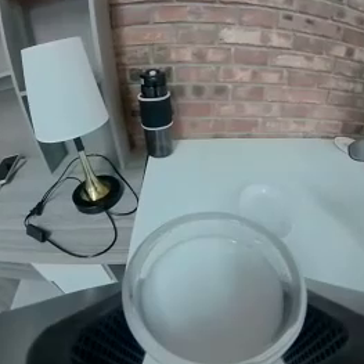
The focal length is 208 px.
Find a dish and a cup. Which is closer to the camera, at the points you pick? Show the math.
Dish: pixel (264, 201), depth ~ 49.3 cm
Cup: pixel (215, 294), depth ~ 8.6 cm
Depths: 8.6 < 49.3
Answer: cup
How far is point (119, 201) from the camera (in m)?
0.506
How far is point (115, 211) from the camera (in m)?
0.479
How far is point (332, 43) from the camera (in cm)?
56.2
